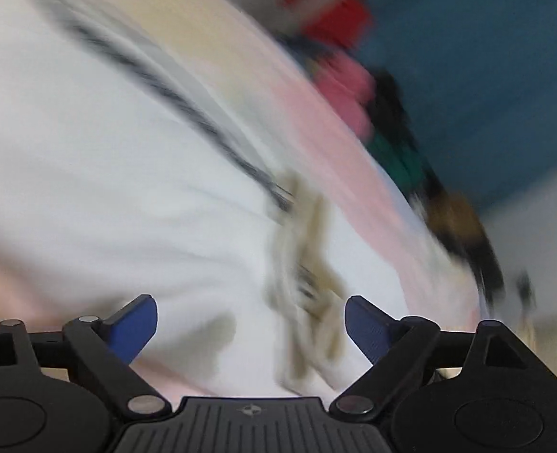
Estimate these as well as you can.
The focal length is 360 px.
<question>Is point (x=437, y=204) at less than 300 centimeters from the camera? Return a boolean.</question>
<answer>True</answer>
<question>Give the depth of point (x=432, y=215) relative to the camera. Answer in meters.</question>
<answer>About 1.989 meters.</answer>
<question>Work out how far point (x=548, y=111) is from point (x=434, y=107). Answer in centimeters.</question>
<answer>Estimated: 89.1 centimeters.</answer>
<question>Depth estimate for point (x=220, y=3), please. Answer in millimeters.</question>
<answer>576 millimeters or so.</answer>
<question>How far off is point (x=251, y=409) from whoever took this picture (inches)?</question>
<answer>Somewhere near 2.5 inches.</answer>
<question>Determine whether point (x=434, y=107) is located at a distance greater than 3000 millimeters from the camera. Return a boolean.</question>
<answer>False</answer>
